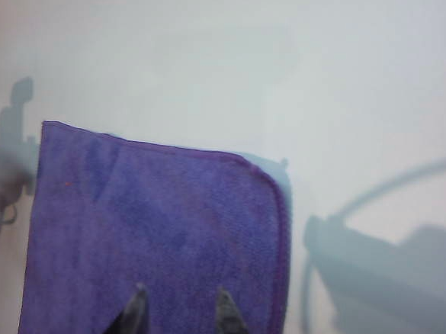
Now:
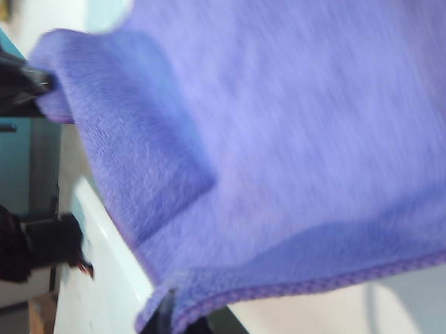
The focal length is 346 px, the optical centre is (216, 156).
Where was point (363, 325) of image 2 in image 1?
out of view
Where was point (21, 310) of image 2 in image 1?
out of view
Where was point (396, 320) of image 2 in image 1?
out of view
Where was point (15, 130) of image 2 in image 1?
out of view
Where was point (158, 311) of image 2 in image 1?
on the gripper
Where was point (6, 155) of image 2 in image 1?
out of view
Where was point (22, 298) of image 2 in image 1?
out of view
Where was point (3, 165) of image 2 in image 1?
out of view
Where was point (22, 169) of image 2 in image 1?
out of view
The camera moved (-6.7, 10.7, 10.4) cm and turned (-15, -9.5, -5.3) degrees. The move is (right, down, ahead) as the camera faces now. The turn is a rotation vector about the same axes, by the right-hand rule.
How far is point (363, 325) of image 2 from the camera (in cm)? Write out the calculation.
In image 1: out of view, so can't triangulate
Estimated depth ~ 15.4 cm
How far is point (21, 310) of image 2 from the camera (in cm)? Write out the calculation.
In image 1: out of view, so can't triangulate
Estimated depth ~ 343.2 cm
